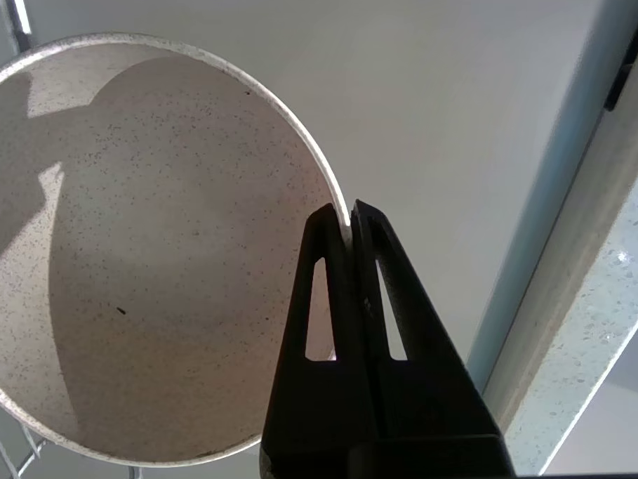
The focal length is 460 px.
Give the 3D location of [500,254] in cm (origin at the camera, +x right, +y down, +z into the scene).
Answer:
(10.6, 0.9, 26.5)

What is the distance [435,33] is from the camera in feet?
0.68

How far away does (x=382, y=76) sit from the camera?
8.76 inches

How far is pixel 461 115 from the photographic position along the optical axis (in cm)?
22.6

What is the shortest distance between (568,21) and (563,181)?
101 mm

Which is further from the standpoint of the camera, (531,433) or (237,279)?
(531,433)

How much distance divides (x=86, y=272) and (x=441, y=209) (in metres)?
0.18

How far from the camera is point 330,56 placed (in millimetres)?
222

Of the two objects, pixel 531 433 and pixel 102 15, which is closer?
pixel 102 15

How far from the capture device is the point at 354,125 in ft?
0.78

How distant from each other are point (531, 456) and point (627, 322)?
5.36 inches

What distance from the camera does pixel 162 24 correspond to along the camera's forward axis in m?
0.23

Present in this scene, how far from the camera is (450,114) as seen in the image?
0.23m

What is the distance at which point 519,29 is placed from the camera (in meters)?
0.20

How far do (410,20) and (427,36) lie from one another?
10 mm

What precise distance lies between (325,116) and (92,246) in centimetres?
12.9

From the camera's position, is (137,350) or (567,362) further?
(567,362)

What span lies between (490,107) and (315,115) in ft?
0.28

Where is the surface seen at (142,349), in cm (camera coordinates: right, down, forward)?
(-7.1, 4.4, 18.0)

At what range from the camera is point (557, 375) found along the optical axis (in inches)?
11.07

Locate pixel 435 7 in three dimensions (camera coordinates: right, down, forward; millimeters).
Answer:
(52, -103, 202)
